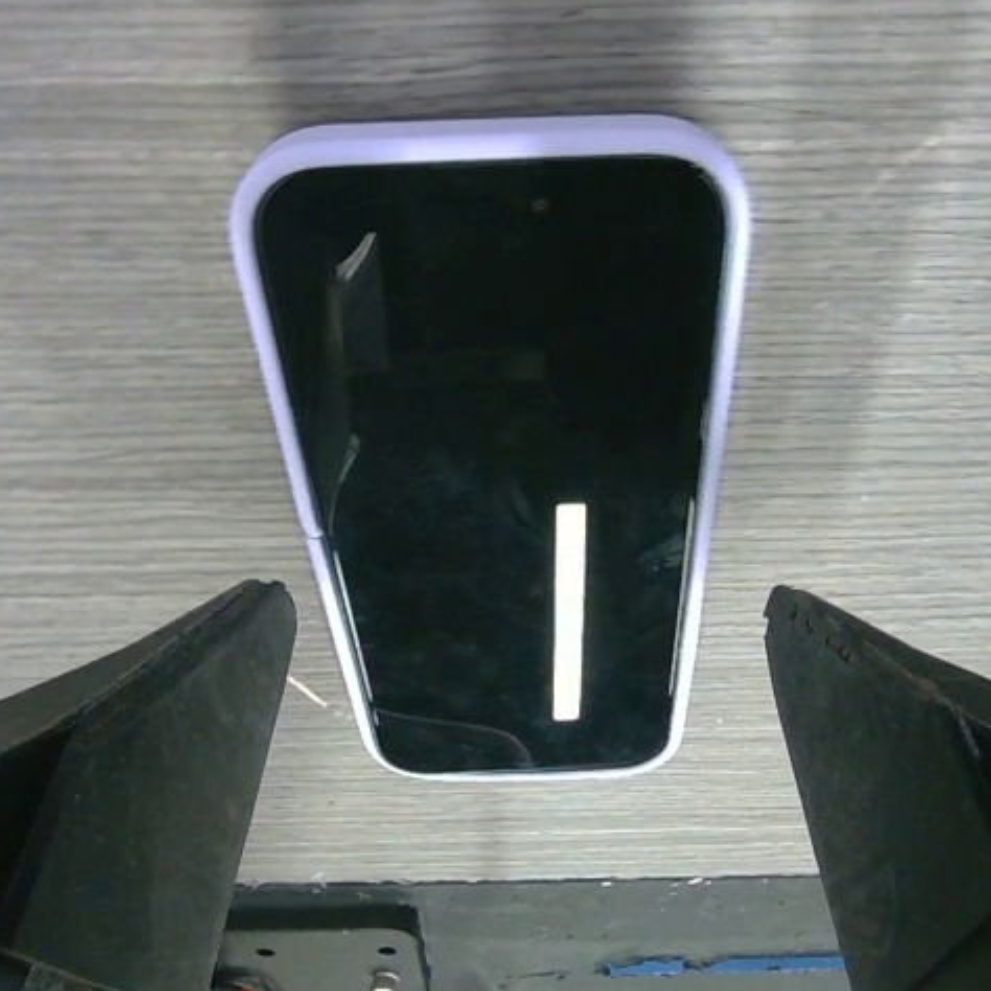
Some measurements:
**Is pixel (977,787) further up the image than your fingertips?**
nope

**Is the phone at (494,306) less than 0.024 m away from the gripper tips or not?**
nope

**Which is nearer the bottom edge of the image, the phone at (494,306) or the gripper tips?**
the gripper tips

